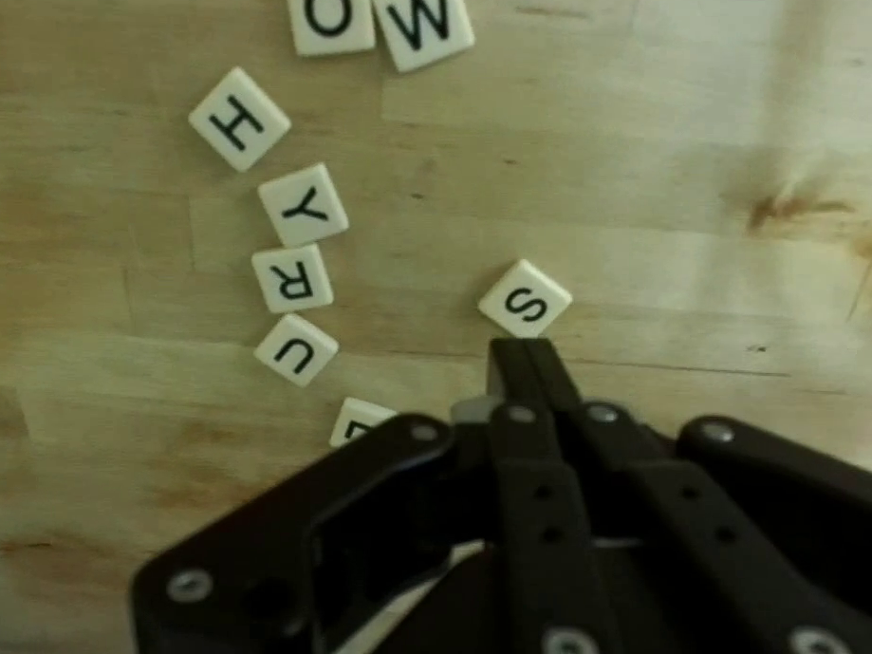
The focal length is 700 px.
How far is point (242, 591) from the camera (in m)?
0.085
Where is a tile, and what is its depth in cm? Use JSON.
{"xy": [417, 2], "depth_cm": 15.5}
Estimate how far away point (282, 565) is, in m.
0.090
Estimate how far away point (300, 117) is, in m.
0.175
